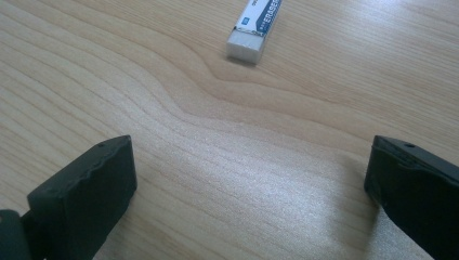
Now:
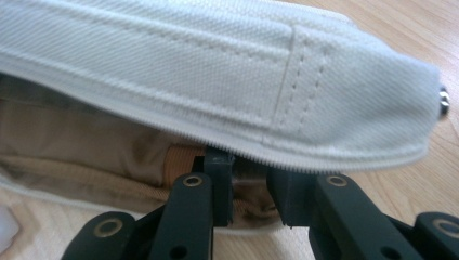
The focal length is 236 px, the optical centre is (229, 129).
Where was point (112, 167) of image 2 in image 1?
out of view
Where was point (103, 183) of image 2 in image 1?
out of view
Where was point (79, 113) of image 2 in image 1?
out of view
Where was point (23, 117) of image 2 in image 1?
out of view
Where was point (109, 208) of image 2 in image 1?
out of view
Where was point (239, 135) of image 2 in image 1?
out of view
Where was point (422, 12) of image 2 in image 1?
out of view
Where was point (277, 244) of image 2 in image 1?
out of view
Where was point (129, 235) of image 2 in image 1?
on the gripper
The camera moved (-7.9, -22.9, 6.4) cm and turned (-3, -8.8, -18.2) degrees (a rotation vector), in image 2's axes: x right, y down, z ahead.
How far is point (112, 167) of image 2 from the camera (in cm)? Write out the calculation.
In image 1: out of view, so can't triangulate
Depth ~ 12.7 cm
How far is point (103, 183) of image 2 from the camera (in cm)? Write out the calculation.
In image 1: out of view, so can't triangulate
Depth ~ 12.3 cm
